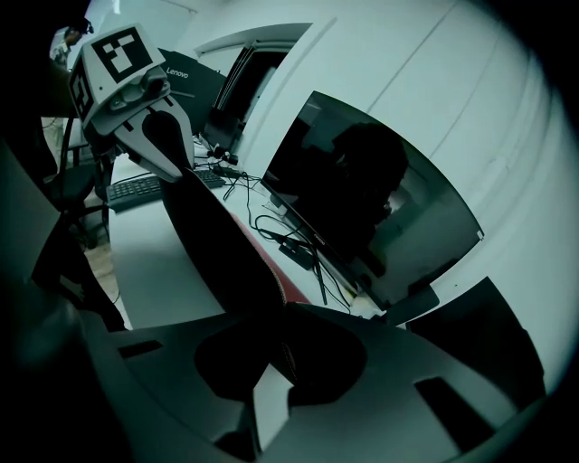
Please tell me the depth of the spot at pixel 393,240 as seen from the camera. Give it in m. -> Approx. 0.312 meters
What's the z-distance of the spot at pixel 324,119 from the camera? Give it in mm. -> Approx. 321 millimeters
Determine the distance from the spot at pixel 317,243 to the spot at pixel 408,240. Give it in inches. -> Approx. 12.6 inches
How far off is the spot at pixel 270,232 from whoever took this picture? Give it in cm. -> Approx. 48.9 centimeters
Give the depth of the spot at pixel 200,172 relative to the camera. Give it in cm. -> Approx. 50.9 centimeters
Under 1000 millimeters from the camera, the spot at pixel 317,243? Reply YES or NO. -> YES
